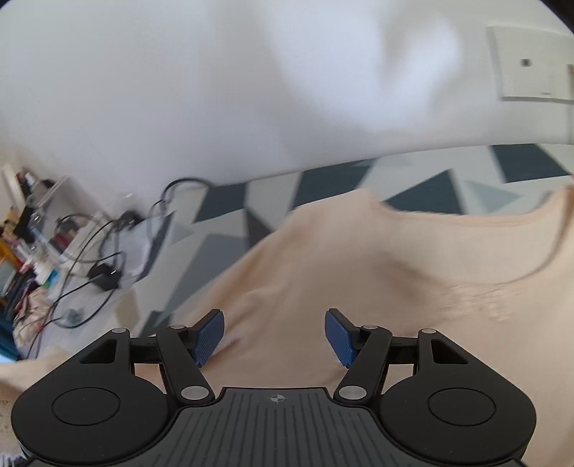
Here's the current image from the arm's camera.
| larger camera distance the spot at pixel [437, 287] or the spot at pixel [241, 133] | The spot at pixel [241, 133] |
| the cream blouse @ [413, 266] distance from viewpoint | 19.2 cm |
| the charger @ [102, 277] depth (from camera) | 45.2 cm |
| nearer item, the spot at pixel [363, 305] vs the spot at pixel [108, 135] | The spot at pixel [363, 305] |
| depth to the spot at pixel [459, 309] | 15.3 cm |
